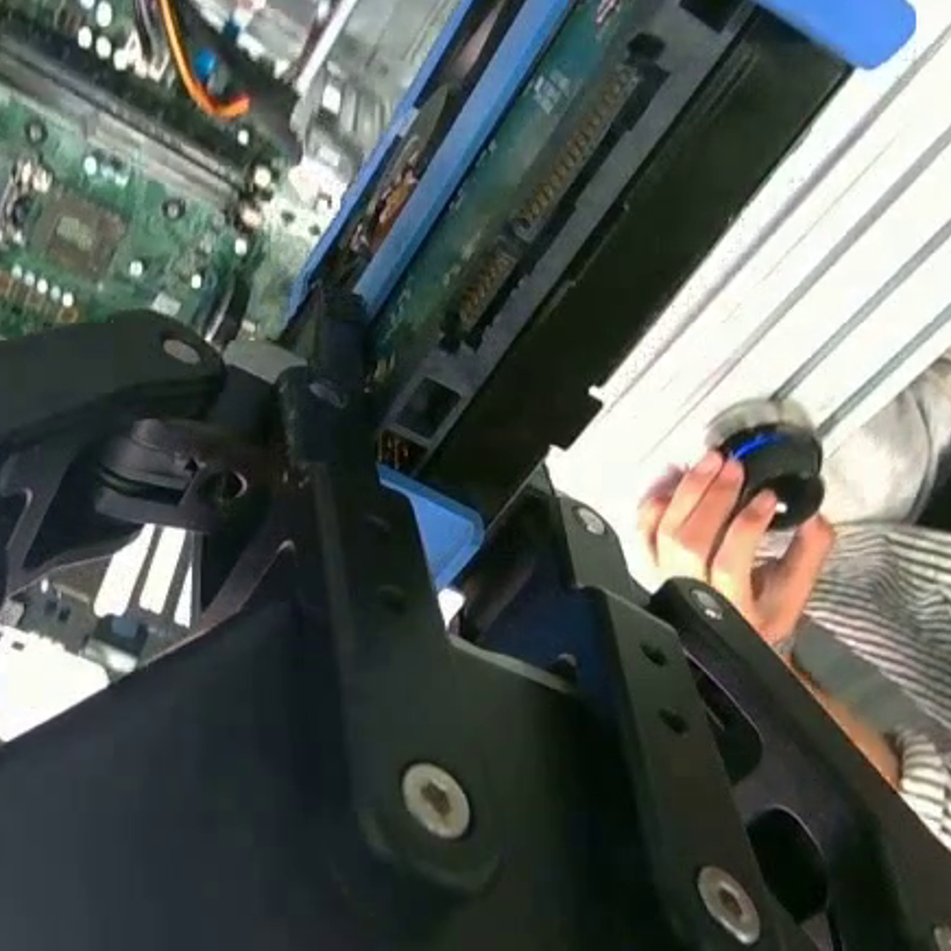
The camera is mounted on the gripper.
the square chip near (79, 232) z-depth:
18 in
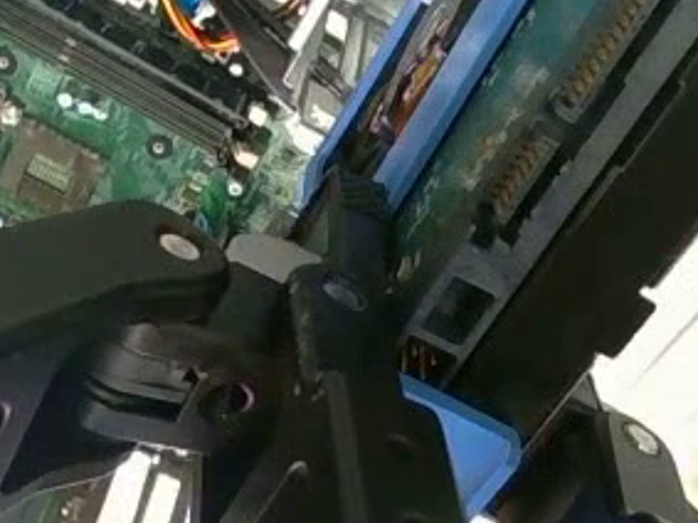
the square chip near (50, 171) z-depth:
18 in
